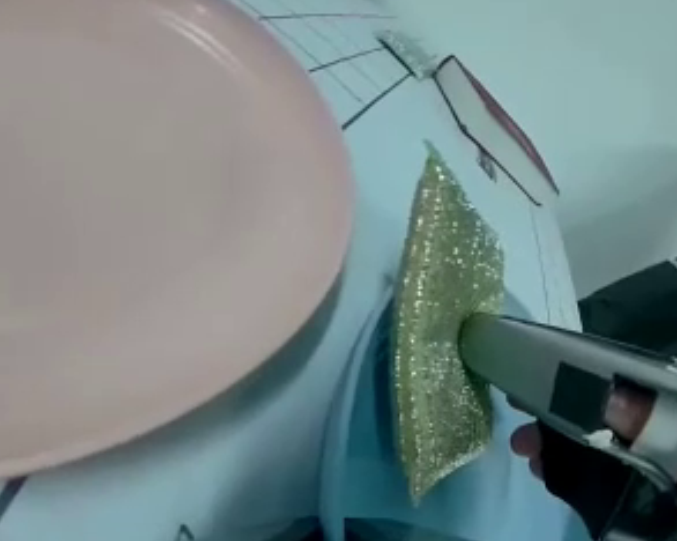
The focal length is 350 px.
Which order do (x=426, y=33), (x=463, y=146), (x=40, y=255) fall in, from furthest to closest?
1. (x=426, y=33)
2. (x=463, y=146)
3. (x=40, y=255)

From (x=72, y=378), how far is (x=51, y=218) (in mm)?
55

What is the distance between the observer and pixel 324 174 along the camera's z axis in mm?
151

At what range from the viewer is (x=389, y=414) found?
13.0cm

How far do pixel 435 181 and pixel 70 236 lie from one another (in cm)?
12.1

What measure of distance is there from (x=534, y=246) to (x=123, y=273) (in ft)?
1.685

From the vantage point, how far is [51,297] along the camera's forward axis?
0.267 feet

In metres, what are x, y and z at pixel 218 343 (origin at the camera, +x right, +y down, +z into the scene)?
(-0.030, 0.018, 0.084)

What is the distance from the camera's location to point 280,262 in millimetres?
121

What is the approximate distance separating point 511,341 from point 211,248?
11.6 cm

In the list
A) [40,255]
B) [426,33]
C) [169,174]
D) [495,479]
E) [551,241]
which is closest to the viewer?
[40,255]

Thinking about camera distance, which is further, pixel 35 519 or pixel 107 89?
pixel 107 89

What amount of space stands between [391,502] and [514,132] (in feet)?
1.998

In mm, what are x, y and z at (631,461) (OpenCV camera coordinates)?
(95, 55, 80)

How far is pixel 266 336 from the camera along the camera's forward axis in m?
0.085

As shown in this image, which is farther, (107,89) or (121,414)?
(107,89)

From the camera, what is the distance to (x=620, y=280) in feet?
2.314

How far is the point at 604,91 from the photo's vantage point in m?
0.689

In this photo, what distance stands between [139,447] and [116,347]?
29 millimetres

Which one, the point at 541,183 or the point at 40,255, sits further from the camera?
the point at 541,183

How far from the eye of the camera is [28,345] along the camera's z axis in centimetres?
7.0

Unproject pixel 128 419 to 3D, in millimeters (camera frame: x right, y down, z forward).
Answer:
(-41, 27, 57)

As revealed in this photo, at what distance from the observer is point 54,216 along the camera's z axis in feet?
0.306
